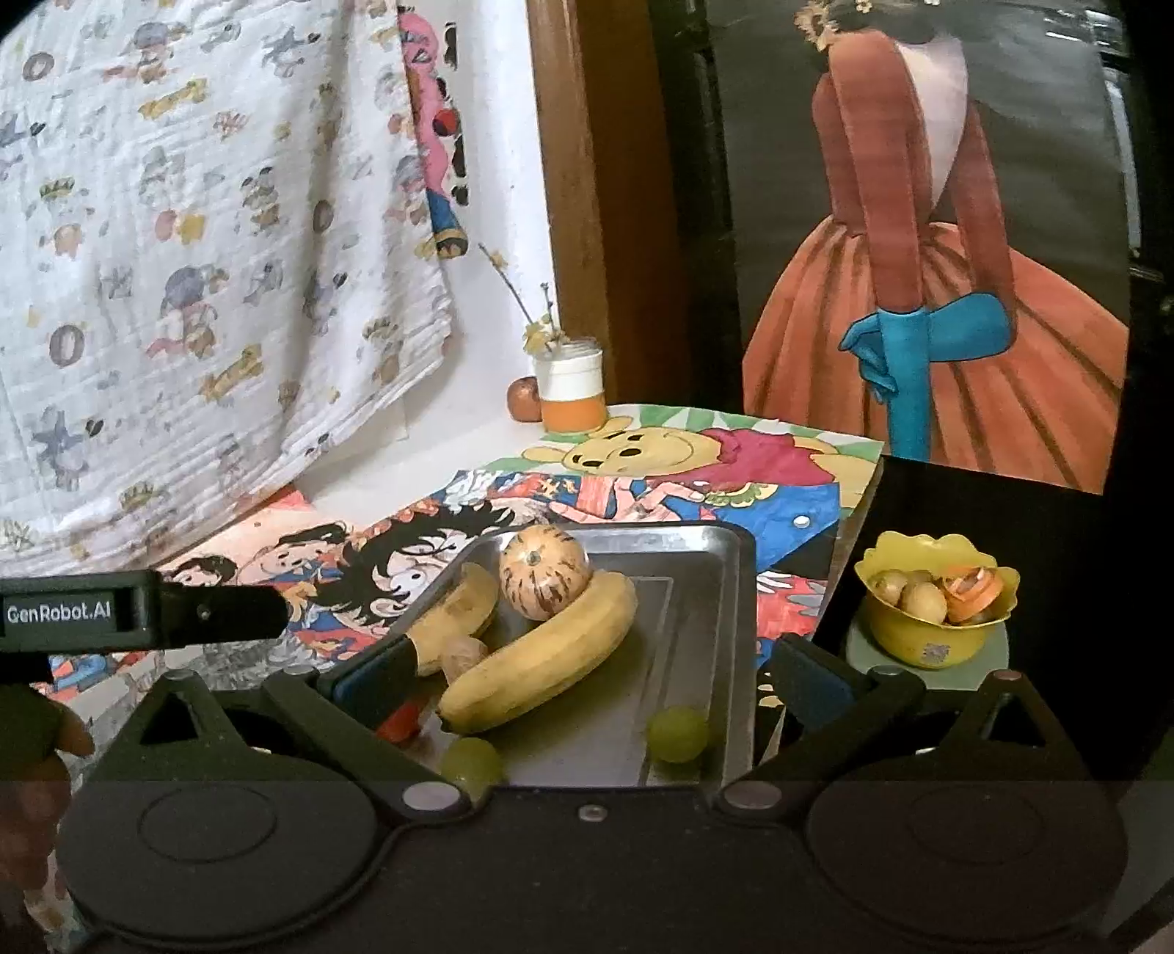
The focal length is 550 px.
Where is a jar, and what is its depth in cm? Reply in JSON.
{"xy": [572, 398], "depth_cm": 62.5}
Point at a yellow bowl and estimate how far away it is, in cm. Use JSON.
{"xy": [923, 643], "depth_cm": 52.0}
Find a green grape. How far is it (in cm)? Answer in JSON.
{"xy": [679, 733], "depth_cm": 20.1}
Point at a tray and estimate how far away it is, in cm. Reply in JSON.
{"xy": [687, 650], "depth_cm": 27.3}
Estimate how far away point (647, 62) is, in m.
0.64
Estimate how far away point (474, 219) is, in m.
0.64
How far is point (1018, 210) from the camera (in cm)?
46.2
